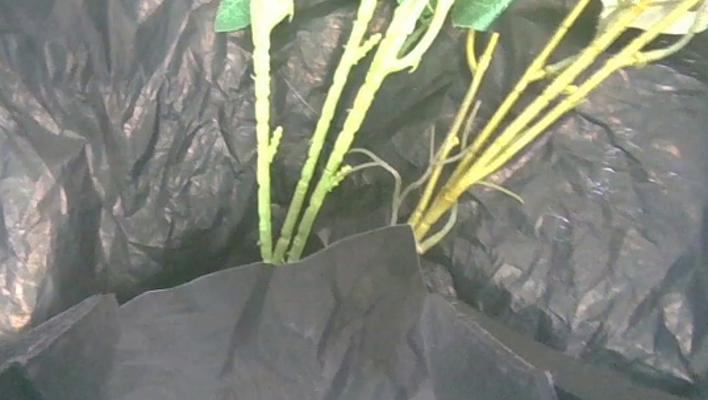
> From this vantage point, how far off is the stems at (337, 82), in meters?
0.229
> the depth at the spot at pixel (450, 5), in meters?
0.213
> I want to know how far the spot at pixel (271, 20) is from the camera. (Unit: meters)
0.219
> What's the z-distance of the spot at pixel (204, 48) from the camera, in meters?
0.244
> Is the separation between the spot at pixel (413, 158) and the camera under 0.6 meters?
yep
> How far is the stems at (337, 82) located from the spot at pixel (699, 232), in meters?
0.141
